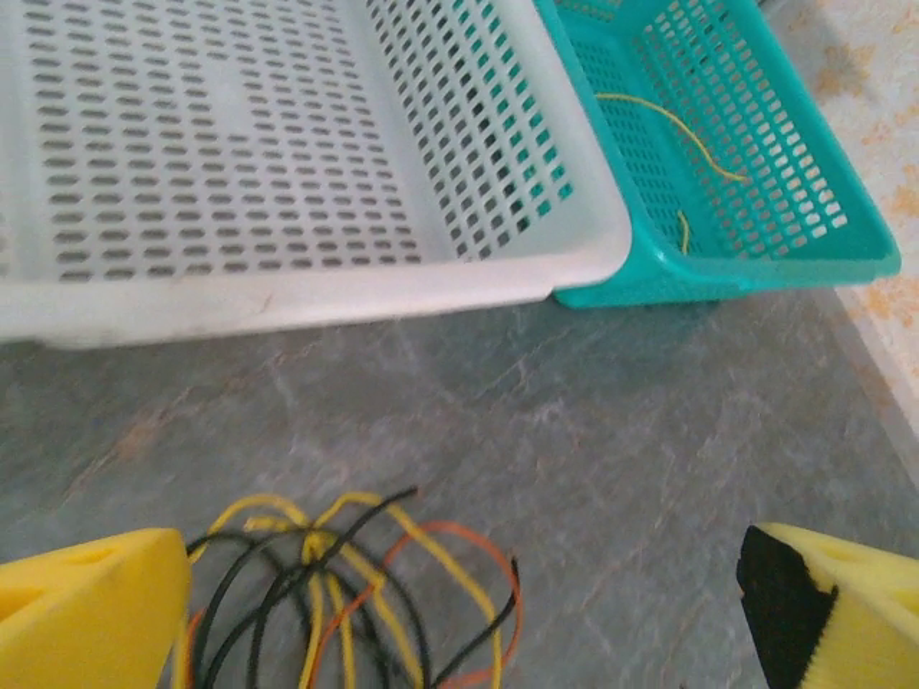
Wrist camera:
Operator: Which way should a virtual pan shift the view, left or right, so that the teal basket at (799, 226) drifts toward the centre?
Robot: right
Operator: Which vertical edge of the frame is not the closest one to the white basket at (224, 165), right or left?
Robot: right
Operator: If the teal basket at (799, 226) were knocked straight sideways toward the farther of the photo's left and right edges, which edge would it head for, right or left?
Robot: left
